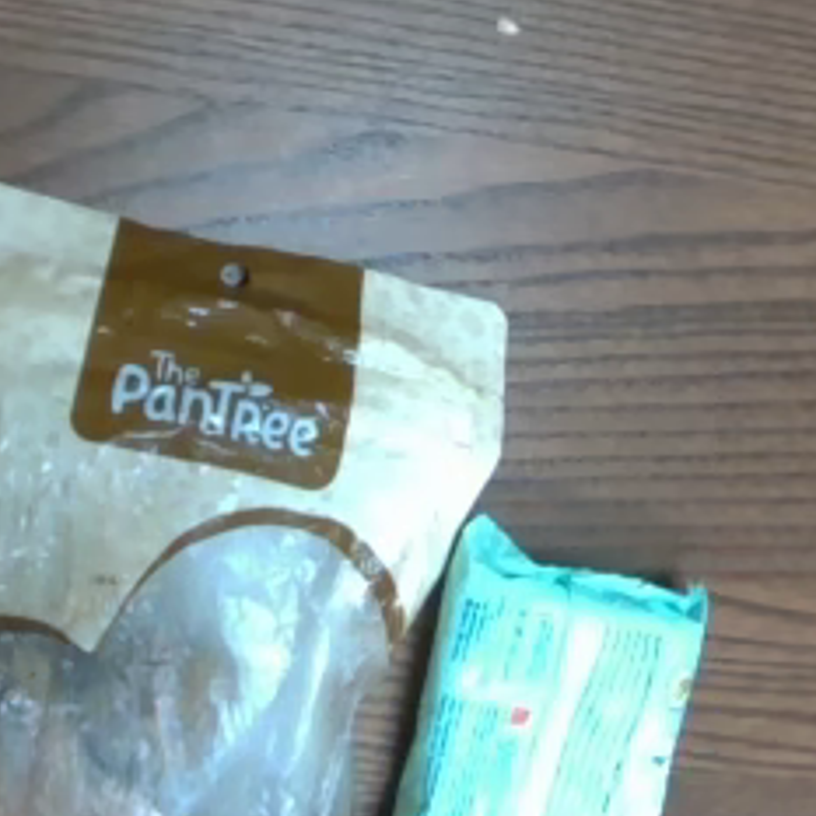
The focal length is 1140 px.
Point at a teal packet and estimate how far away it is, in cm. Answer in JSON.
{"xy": [548, 744], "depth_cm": 30.8}
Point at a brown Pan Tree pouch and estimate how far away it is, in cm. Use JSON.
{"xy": [201, 590], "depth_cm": 28.4}
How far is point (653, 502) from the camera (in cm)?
33.8
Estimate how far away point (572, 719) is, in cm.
30.8
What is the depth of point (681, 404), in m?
0.339
